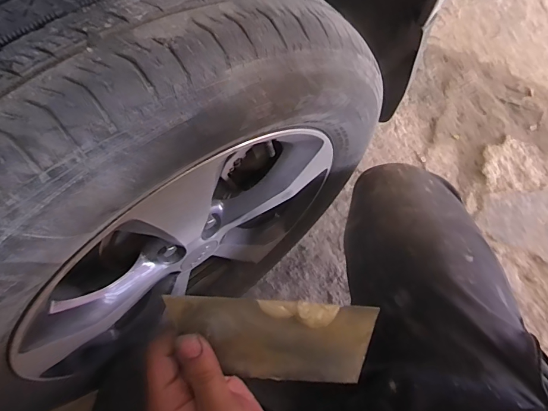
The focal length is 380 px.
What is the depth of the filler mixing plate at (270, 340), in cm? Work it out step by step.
Opposite edges: (164, 319), (373, 333)
True span ≈ 15.1 cm
Span in the image = √((373 − 164)² + (333 − 319)²) = 209 px
Distance from the camera = focal length × true span / span in the image = 380 × 15.1 / 209 = 27.5 cm
